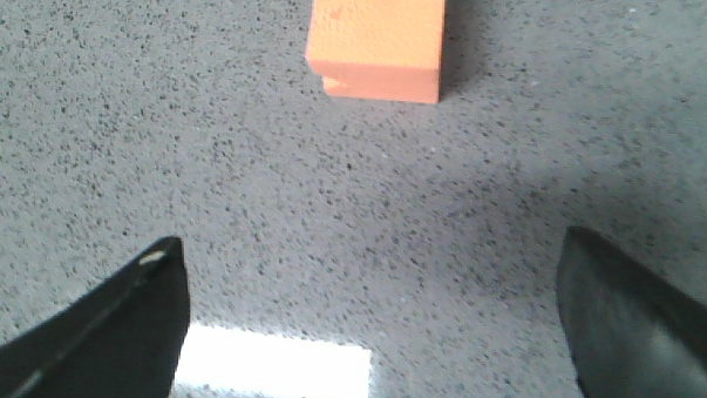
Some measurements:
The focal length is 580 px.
| forward reach from the gripper tips to the orange cube | 16.0 centimetres. |
| TCP correction for the orange cube | Left 0.1 centimetres, up 2.9 centimetres. |
